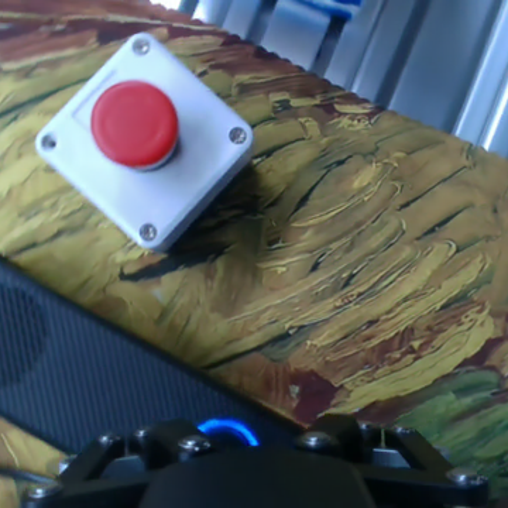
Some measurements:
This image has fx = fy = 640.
**Imagine a barrier running down the left edge of the frame. Which would be nearer to it sideways, the red push button at x=144, y=137 or the speaker? Format: JSON**
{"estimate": "the speaker"}

**Which of the speaker or the red push button at x=144, y=137 would come nearer the other if slid leftward in the camera's view? Format: JSON**
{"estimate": "the red push button"}

